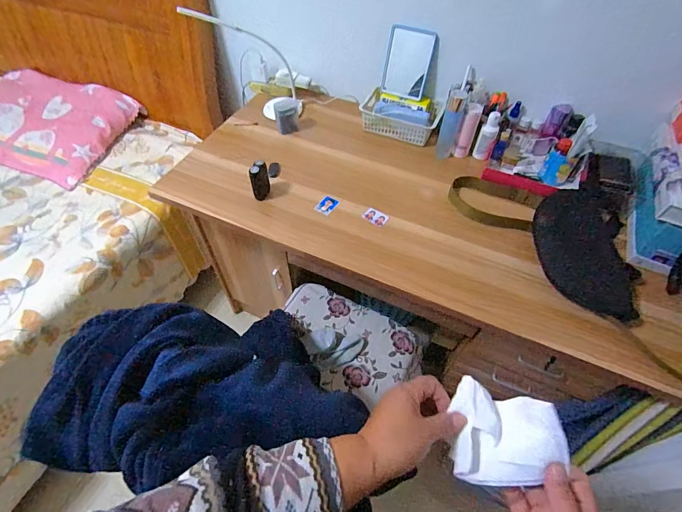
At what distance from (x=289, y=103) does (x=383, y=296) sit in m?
0.624

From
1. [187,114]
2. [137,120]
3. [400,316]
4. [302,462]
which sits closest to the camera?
[302,462]

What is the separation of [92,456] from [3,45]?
79.19 inches

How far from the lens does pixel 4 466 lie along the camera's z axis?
3.276 ft

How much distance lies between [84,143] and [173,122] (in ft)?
1.070

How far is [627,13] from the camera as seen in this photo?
0.871 metres

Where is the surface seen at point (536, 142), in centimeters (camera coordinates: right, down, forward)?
(53.4, -31.2, 99.9)

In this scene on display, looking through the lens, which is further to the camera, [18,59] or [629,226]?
[18,59]

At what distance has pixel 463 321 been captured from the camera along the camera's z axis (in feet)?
3.351

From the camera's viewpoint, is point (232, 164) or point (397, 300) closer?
point (232, 164)

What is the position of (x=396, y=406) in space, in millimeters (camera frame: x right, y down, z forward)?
(57, 152, 370)

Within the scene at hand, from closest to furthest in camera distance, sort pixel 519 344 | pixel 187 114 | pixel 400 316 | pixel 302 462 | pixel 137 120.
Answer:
pixel 302 462 → pixel 519 344 → pixel 400 316 → pixel 187 114 → pixel 137 120

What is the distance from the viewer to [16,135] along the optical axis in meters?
1.373

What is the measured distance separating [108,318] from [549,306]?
783 millimetres

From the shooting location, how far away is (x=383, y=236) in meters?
0.888

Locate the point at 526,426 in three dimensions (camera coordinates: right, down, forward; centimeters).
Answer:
(18.7, 17.2, 36.7)

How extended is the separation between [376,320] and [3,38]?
1.971 meters

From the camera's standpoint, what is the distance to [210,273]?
157.6 centimetres

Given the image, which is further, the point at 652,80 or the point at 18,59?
the point at 18,59

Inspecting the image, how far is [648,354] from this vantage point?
0.676m

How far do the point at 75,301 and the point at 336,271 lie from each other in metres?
0.766

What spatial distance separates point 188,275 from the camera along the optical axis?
1474 millimetres

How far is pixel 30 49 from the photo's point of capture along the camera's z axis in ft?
5.127
